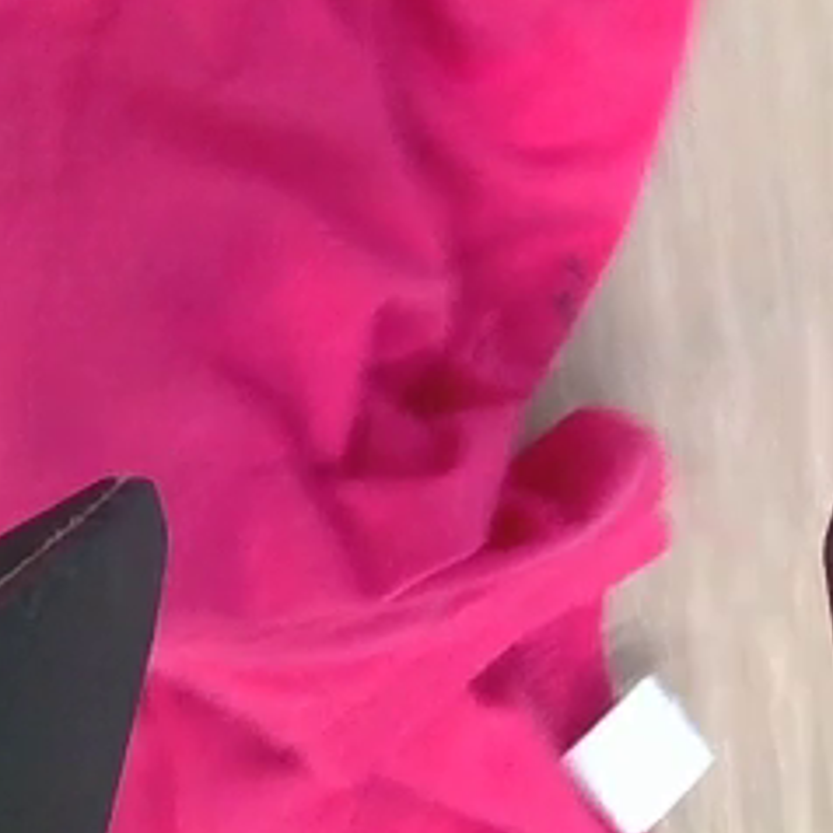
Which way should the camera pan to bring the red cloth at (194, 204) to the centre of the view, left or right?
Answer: Left.
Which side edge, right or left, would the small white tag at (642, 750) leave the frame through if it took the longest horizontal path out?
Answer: Left.
